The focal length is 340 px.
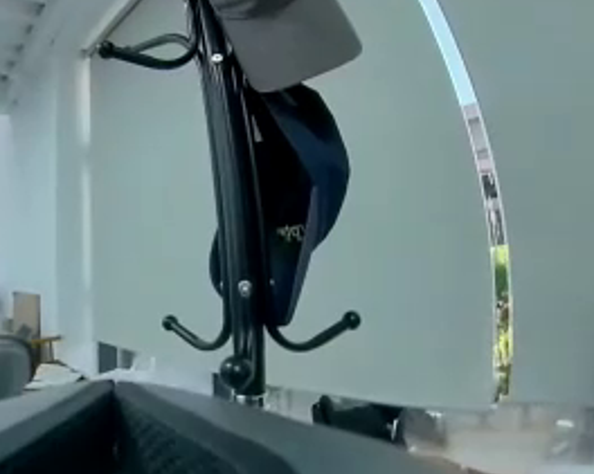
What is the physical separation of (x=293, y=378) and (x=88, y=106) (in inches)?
73.85

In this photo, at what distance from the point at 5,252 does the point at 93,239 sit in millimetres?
1261

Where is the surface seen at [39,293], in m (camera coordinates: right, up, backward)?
(-1.467, -0.369, -1.593)

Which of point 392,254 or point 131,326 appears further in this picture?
point 131,326

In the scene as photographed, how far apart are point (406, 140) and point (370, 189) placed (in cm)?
14.3

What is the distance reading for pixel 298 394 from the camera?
102.5 cm

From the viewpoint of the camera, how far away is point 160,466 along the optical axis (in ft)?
0.255

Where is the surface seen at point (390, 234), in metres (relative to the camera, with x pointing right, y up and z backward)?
(0.220, 0.005, -0.872)

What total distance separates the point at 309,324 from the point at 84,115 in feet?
5.821

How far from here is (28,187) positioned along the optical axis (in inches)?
70.20

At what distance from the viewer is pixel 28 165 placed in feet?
5.891

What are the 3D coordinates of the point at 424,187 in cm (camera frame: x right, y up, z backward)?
(29.2, 10.7, -83.4)

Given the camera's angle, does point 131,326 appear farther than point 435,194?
Yes

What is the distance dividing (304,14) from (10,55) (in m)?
2.899

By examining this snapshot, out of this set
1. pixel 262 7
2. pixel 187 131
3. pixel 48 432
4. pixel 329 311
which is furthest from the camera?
pixel 187 131

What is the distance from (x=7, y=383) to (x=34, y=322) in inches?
83.88

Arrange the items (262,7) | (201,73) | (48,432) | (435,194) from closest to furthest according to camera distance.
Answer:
1. (48,432)
2. (262,7)
3. (201,73)
4. (435,194)

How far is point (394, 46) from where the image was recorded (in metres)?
0.854

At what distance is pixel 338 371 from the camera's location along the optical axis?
92.1 cm

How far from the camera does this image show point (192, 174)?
4.118ft

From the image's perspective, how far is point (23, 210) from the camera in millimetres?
1810

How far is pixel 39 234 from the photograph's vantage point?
160.8 centimetres
